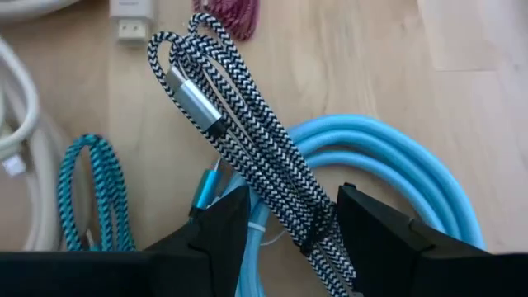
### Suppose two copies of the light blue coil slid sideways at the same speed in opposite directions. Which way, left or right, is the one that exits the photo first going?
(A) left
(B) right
B

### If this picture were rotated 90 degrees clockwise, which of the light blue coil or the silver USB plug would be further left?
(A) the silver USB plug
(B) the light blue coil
B

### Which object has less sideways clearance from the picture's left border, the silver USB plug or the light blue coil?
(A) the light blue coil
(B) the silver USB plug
B

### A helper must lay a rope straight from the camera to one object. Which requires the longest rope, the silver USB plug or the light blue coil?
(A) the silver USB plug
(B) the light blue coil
B

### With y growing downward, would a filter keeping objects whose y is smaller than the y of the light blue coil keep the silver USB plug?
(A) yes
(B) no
A

